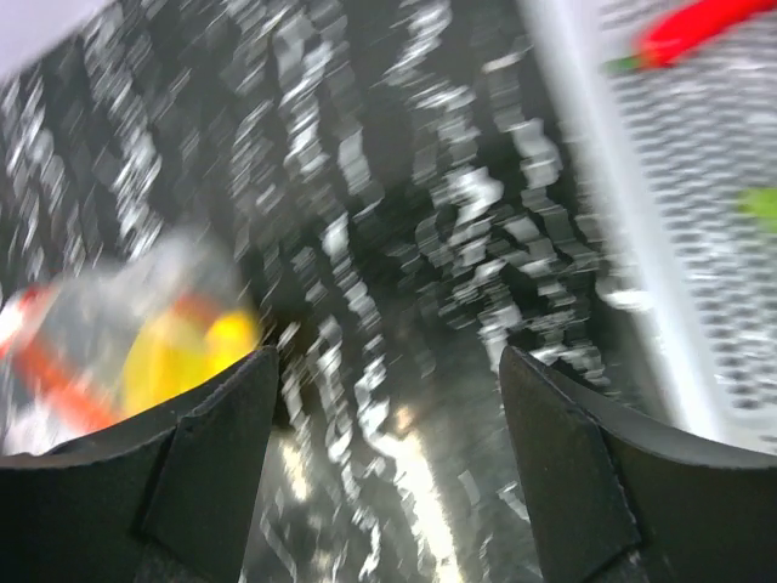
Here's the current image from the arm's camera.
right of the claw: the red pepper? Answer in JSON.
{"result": true}
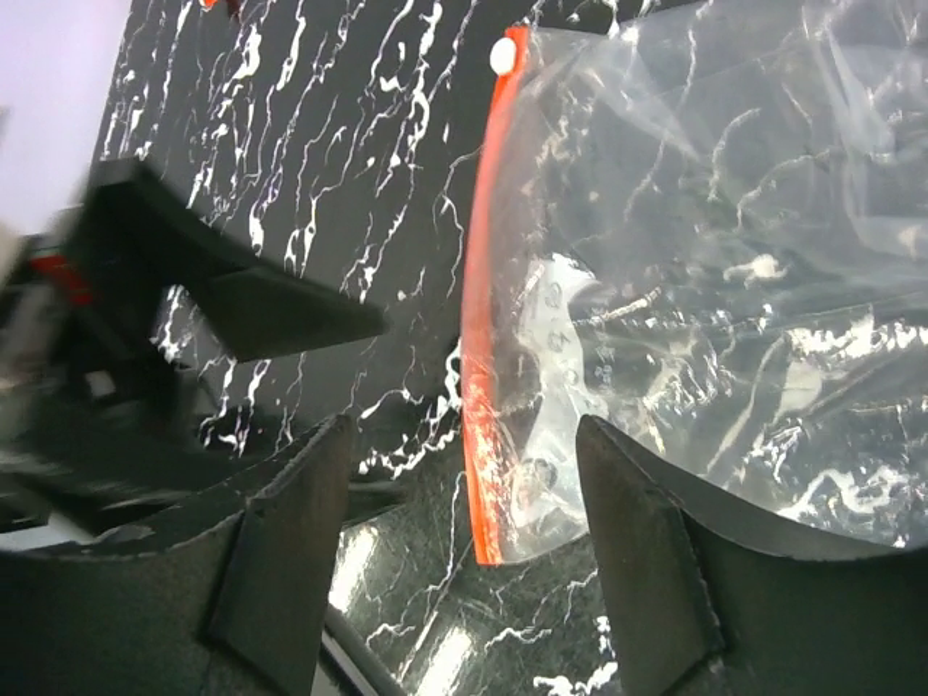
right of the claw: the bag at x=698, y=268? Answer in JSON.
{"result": true}
